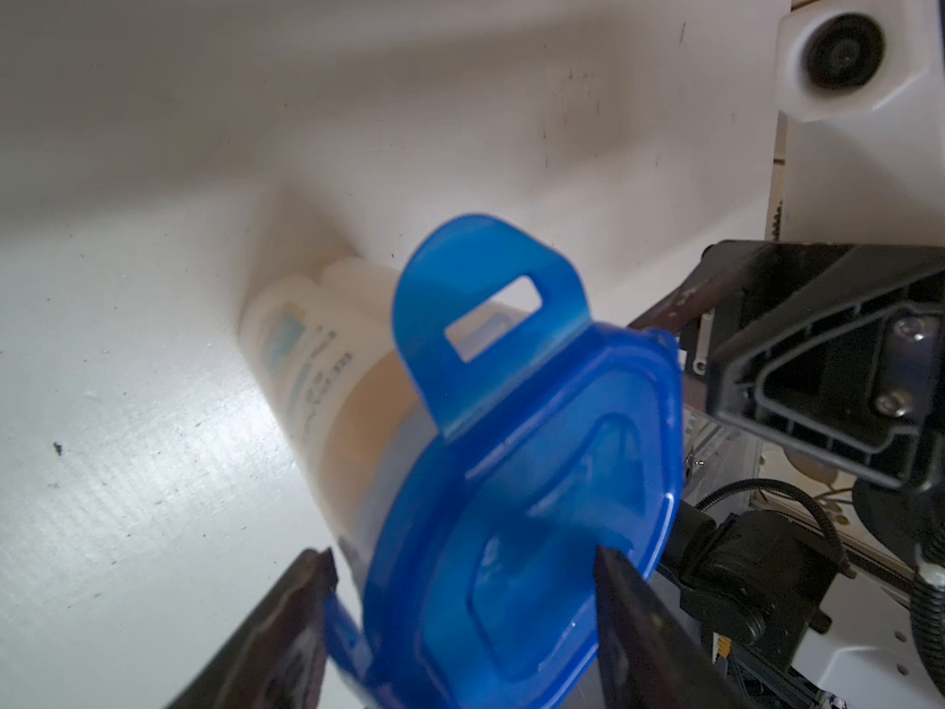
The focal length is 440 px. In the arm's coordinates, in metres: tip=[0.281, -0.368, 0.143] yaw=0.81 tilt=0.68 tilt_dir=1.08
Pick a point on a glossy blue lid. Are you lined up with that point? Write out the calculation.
Glossy blue lid: pixel (547, 475)
Where the gripper would land, going straight down: (280, 374)
Gap right in the picture ≈ 0.011 m
Gap up in the picture ≈ 0.025 m, after correcting for the viewing angle (in raw pixels, the point is below the landing spot)
Picture right, in the arm's axes = (cos(yaw), sin(yaw)) = (cos(0.81), sin(0.81)) = (0.689, 0.724)
Picture up, in the arm's axes = (-sin(yaw), cos(yaw)) = (-0.724, 0.689)
Move = gap right × picture right + gap up × picture up = 0.011 × (0.689, 0.724) + 0.025 × (-0.724, 0.689) = (-0.011, 0.025) m
Goal = tip + move = (0.281, -0.368) + (-0.011, 0.025) = (0.270, -0.343) m
Distance to move = √((-0.011)² + 0.025²) = 0.027 m
Lined up (within 0.02 m)? 0.027 ≥ 0.02, so no
